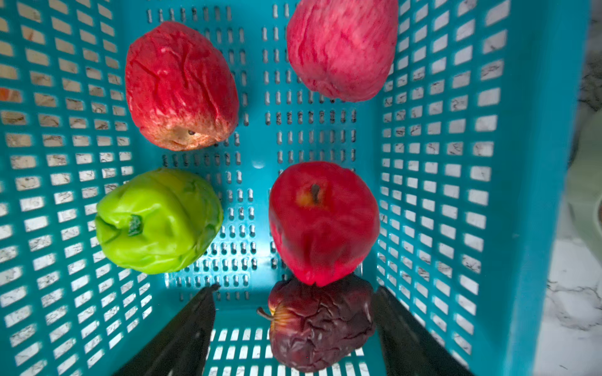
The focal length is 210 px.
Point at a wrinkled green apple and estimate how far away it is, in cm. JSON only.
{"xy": [156, 221], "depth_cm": 12.9}
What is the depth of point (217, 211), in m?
0.166
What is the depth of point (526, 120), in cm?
8.2
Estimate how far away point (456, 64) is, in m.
0.110
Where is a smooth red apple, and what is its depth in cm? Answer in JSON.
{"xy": [322, 224], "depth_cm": 11.6}
